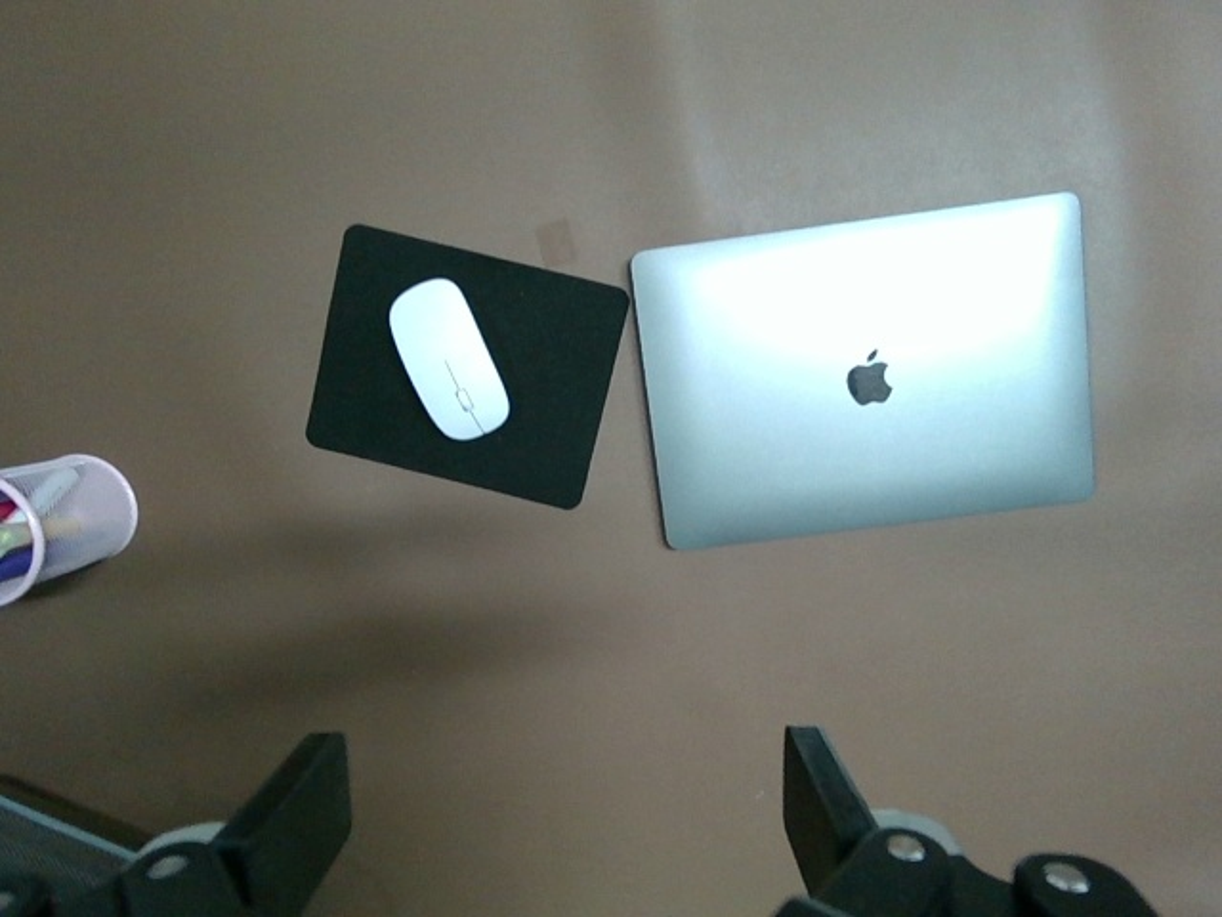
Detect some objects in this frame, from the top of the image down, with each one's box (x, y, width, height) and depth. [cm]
- silver laptop: [632, 193, 462, 355]; 50.5 cm
- black mouse pad: [307, 225, 321, 283]; 51.7 cm
- white computer mouse: [390, 279, 120, 162]; 49.8 cm
- white mesh pen holder: [0, 455, 137, 151]; 50.4 cm
- blue pen: [0, 546, 32, 35]; 45.6 cm

